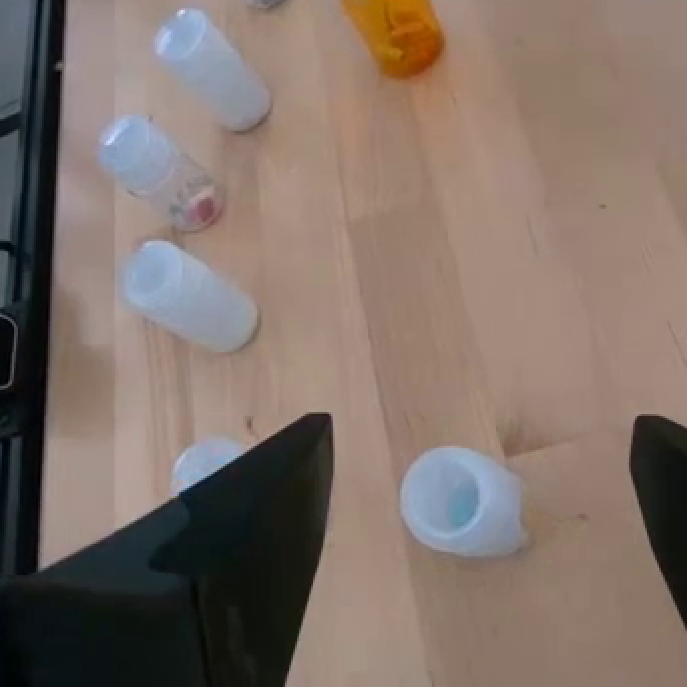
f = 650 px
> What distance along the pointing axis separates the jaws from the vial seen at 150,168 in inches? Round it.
About 9 in
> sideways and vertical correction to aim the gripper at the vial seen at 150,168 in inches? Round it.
6 in to the left / 1 in up
